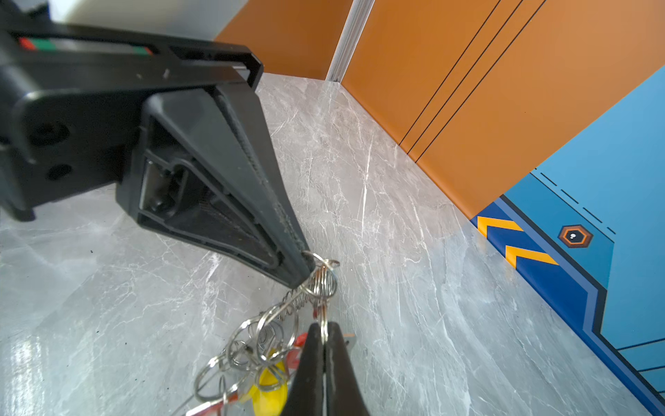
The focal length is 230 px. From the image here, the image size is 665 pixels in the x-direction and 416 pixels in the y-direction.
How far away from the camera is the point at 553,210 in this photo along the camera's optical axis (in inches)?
18.70

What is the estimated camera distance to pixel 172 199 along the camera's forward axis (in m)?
0.103

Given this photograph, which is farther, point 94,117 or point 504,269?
point 504,269

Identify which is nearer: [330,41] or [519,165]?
[519,165]

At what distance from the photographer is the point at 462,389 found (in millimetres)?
293

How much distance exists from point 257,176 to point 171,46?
2.19 inches

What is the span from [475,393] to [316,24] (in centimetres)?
83.4

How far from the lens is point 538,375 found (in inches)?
13.81

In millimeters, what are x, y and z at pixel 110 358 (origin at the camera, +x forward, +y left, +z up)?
(193, 178, -123)

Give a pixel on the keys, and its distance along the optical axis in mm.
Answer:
(269, 381), 214 mm

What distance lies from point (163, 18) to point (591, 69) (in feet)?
2.072

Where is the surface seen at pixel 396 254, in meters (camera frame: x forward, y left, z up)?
(0.394, -0.122, -0.086)

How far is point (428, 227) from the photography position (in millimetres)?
478

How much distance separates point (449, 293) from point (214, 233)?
15.80 inches

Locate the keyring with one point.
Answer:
(321,280)

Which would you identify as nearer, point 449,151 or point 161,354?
point 161,354

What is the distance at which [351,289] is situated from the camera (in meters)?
0.320

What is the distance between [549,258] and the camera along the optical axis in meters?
0.494

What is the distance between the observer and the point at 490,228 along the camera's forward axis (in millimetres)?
566
